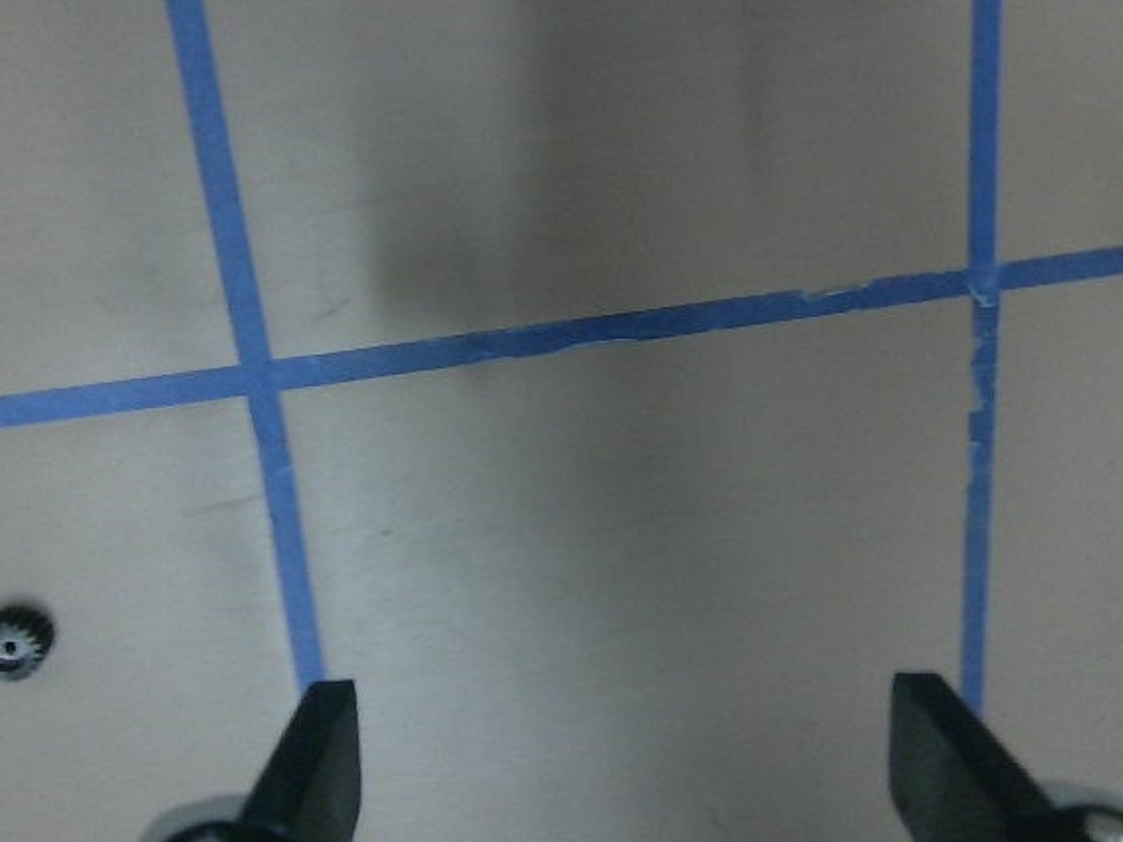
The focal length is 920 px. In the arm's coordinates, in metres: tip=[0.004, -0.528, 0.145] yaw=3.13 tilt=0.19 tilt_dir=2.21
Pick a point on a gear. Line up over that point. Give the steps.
Gear: at (12, 644)
Where the gripper would land: (534, 430)
Error right in the picture ≈ -0.173 m
Error up in the picture ≈ -0.066 m
Picture right, in the arm's axes = (cos(yaw), sin(yaw)) = (cos(3.13), sin(3.13)) = (-1.000, 0.012)
Picture up, in the arm's axes = (-sin(yaw), cos(yaw)) = (-0.012, -1.000)
Move = error right × picture right + error up × picture up = -0.173 × (-1.000, 0.012) + (-0.066) × (-0.012, -1.000) = (0.174, 0.064) m
Goal = tip + move = (0.004, -0.528) + (0.174, 0.064) = (0.178, -0.464) m
Length of the move = √(0.174² + 0.064²) = 0.185 m
Lined up to begin with (within 0.02 m)? 0.185 ≥ 0.02, so no
